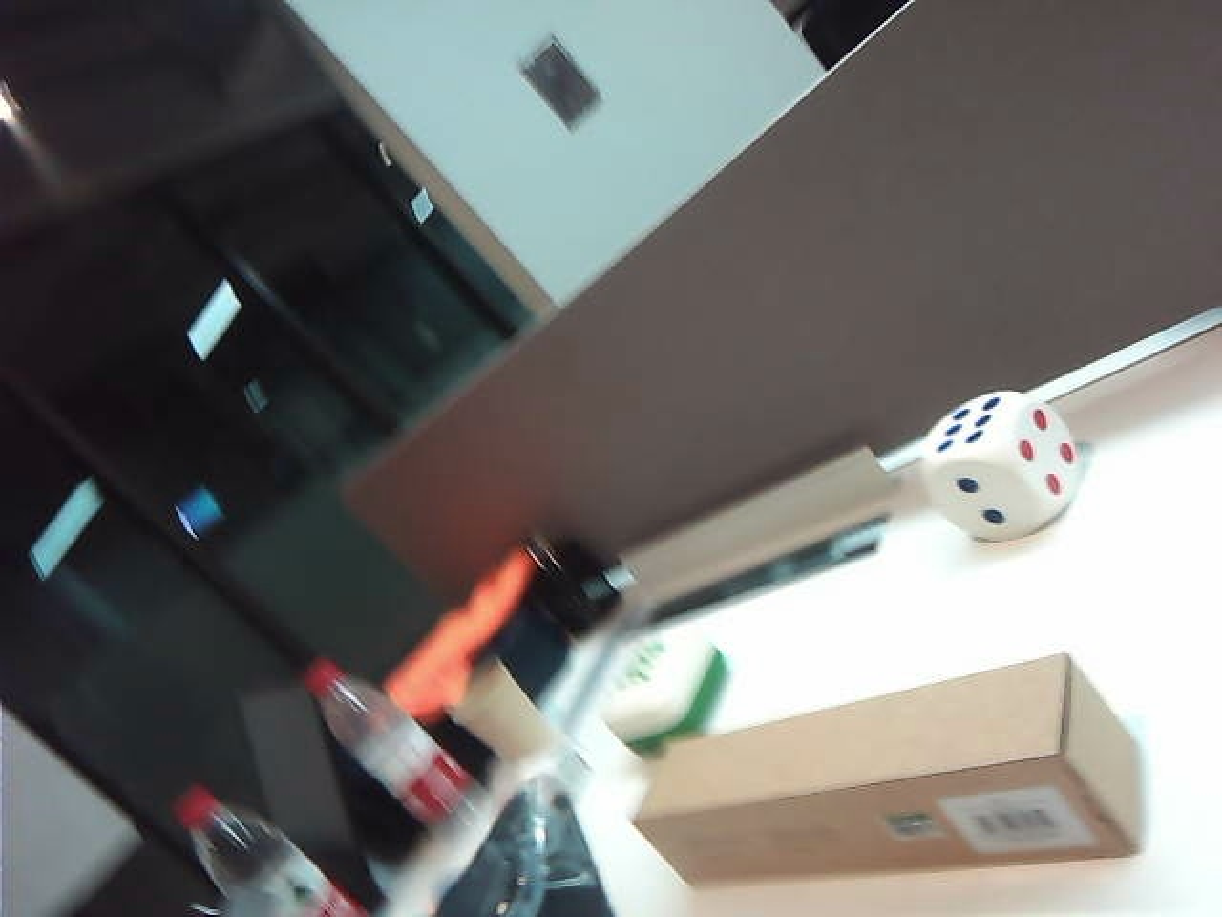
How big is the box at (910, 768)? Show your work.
Real size ~ 28.9 cm
Endpoints: (651, 787), (1137, 752)
Size in the image = sqrt((1137 - 651)**2 + (787 - 752)**2) = 487 px
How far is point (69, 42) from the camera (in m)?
3.31
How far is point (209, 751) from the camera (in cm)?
331.4
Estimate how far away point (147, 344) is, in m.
3.55
